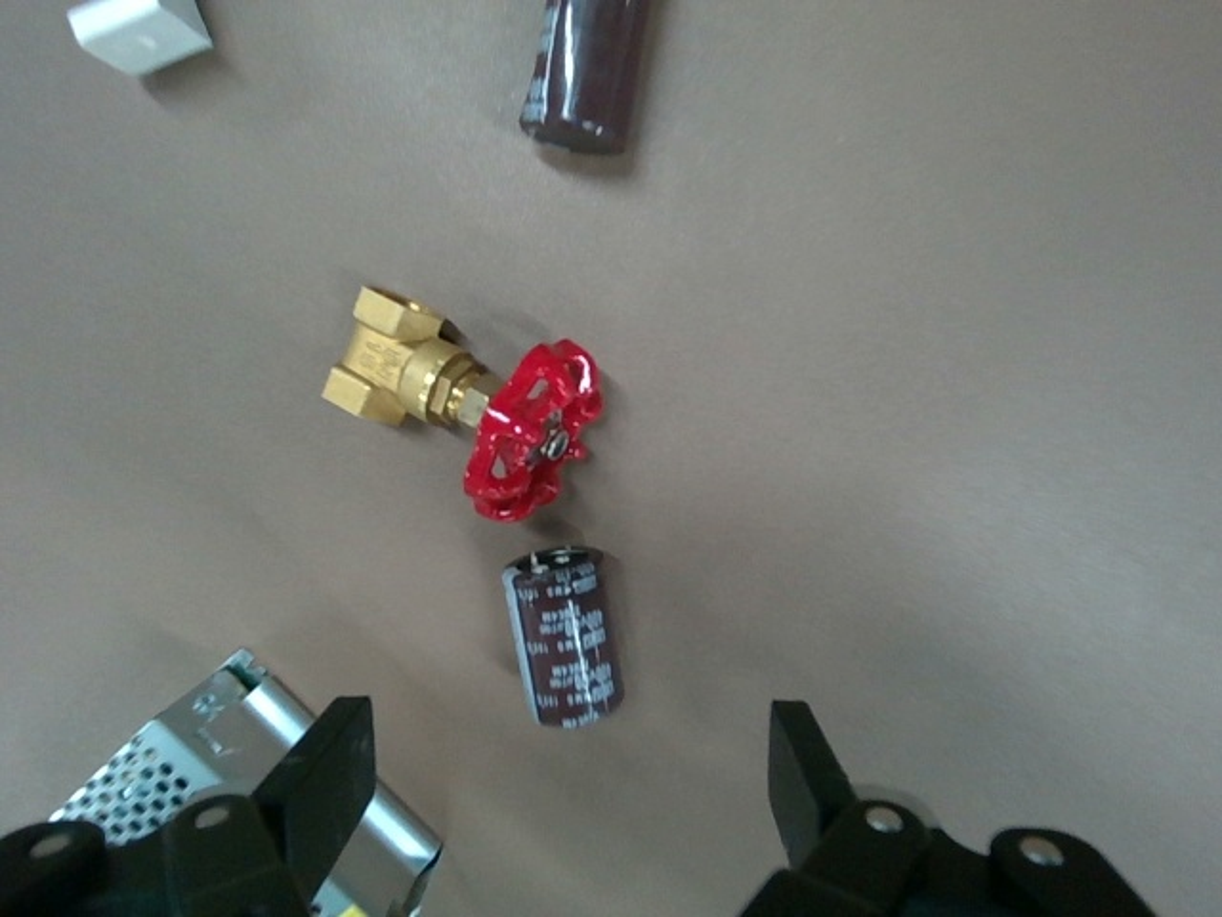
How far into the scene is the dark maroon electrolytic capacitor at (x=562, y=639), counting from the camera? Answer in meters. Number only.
0.212
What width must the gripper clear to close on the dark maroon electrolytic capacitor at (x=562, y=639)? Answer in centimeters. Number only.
2.8
